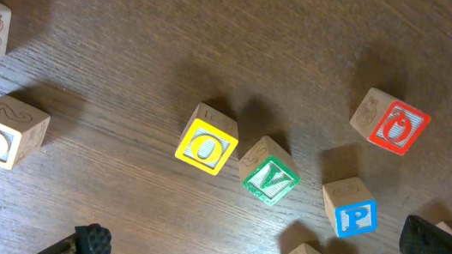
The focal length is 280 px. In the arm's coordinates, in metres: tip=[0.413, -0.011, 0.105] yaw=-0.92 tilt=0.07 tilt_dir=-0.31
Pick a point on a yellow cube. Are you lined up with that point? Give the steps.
Yellow cube: at (208, 141)
Going straight down, the gripper lands at: (237, 139)
Error right in the image ≈ -0.018 m
Error up in the image ≈ 0.000 m
Image right, in the arm's axes = (cos(yaw), sin(yaw)) = (cos(-0.92), sin(-0.92)) = (0.606, -0.796)
Image up, in the arm's axes = (-sin(yaw), cos(yaw)) = (0.796, 0.606)
Move = error right × image right + error up × image up = -0.018 × (0.606, -0.796) + 0.000 × (0.796, 0.606) = (-0.011, 0.014) m
Goal = tip + move = (0.413, -0.011) + (-0.011, 0.014) = (0.402, 0.003) m
Length of the move = √((-0.011)² + 0.014²) = 0.018 m
Lined up (within 0.02 m)? 0.018 < 0.02, so yes
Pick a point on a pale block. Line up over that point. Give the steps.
Pale block: at (9, 123)
Going straight down, the gripper lands at: (237, 139)
Error right in the image ≈ -0.135 m
Error up in the image ≈ 0.011 m
Image right, in the arm's axes = (cos(yaw), sin(yaw)) = (cos(-0.92), sin(-0.92)) = (0.606, -0.796)
Image up, in the arm's axes = (-sin(yaw), cos(yaw)) = (0.796, 0.606)
Move = error right × image right + error up × image up = -0.135 × (0.606, -0.796) + 0.011 × (0.796, 0.606) = (-0.073, 0.114) m
Goal = tip + move = (0.413, -0.011) + (-0.073, 0.114) = (0.340, 0.103) m
Length of the move = √((-0.073)² + 0.114²) = 0.135 m
Already lined up (within 0.02 m)? 0.135 ≥ 0.02, so no
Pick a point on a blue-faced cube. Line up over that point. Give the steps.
Blue-faced cube: at (350, 202)
Going straight down, the gripper lands at: (237, 139)
Error right in the image ≈ 0.081 m
Error up in the image ≈ -0.052 m
Image right, in the arm's axes = (cos(yaw), sin(yaw)) = (cos(-0.92), sin(-0.92)) = (0.606, -0.796)
Image up, in the arm's axes = (-sin(yaw), cos(yaw)) = (0.796, 0.606)
Move = error right × image right + error up × image up = 0.081 × (0.606, -0.796) + (-0.052) × (0.796, 0.606) = (0.008, -0.096) m
Goal = tip + move = (0.413, -0.011) + (0.008, -0.096) = (0.421, -0.107) m
Length of the move = √(0.008² + (-0.096)²) = 0.096 m
Already lined up (within 0.02 m)? 0.096 ≥ 0.02, so no
